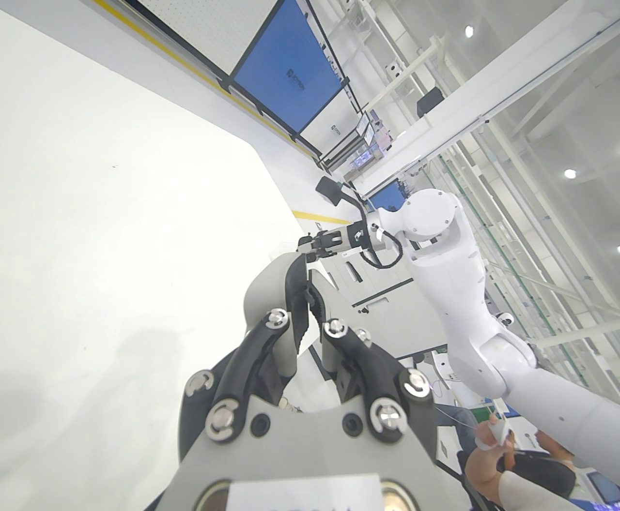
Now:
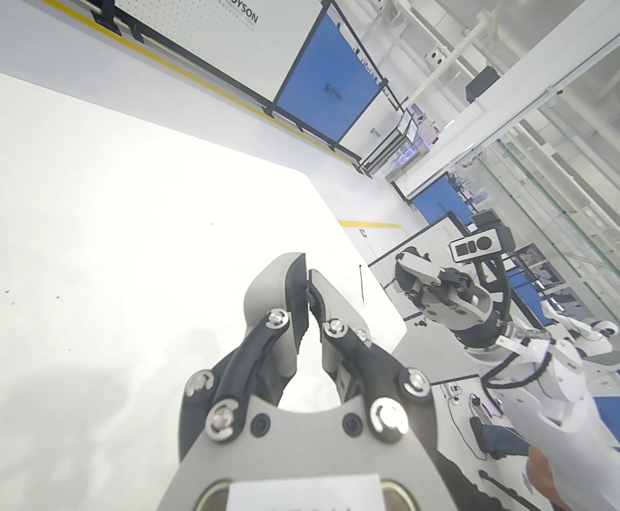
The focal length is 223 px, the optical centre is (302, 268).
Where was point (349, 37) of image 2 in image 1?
[317, 30]
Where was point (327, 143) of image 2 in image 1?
[287, 132]
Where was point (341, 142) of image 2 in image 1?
[302, 133]
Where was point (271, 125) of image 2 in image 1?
[227, 100]
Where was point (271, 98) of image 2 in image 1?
[228, 72]
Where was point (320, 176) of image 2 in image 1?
[277, 164]
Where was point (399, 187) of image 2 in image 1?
[355, 188]
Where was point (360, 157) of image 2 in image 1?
[320, 153]
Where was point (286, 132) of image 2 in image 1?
[243, 111]
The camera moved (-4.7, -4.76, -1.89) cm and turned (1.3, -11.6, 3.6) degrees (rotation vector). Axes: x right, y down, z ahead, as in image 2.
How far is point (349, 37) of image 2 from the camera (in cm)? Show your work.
Same point in image 1: (317, 30)
Lens distortion: too large to triangulate
Depth: about 197.0 cm
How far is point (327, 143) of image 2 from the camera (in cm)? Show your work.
Same point in image 1: (287, 132)
Lens distortion: small
Corrected for the turn = (287, 132) rotated by (-1.3, 11.6, -3.6) degrees = (324, 138)
Parallax in y = 138 - 143 = -5 px, too small to triangulate
Depth: about 306.4 cm
